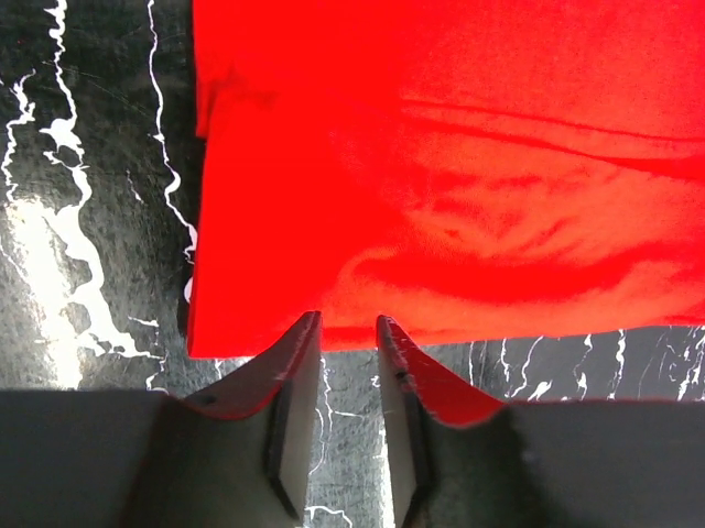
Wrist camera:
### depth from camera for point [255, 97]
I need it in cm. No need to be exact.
16

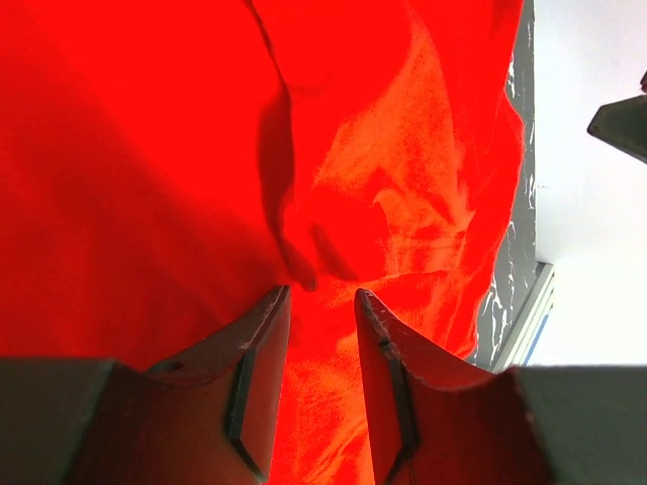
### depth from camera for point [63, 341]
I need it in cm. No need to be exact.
10

